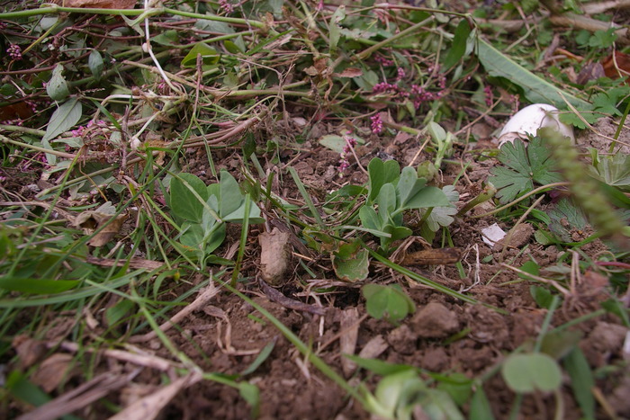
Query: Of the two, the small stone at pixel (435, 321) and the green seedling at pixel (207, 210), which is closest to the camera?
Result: the small stone
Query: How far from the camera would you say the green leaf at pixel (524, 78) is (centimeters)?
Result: 39.8 cm
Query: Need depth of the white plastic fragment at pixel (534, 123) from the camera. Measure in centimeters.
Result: 34.3 cm
